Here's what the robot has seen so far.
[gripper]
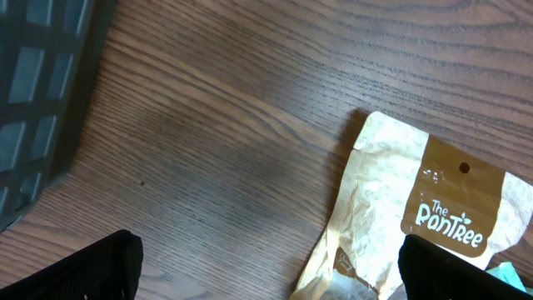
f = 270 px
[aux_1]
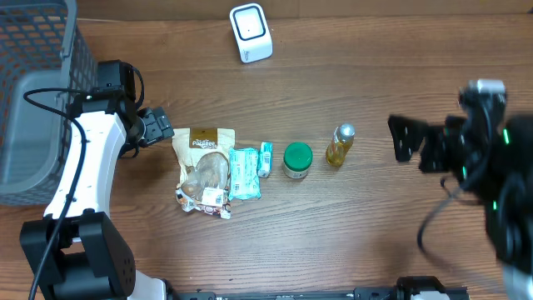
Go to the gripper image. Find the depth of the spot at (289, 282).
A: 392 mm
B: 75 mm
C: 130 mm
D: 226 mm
D
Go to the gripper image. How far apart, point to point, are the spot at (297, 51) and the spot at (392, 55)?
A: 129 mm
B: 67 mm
B
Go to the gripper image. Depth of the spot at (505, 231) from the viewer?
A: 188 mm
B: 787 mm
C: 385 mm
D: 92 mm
A
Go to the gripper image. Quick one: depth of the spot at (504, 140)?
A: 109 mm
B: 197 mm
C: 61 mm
B
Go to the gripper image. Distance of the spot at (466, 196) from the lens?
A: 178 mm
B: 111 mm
A
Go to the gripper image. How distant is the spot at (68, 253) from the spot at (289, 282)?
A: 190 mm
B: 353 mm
A
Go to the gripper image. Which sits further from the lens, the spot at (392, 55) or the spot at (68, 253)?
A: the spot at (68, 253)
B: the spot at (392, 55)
A
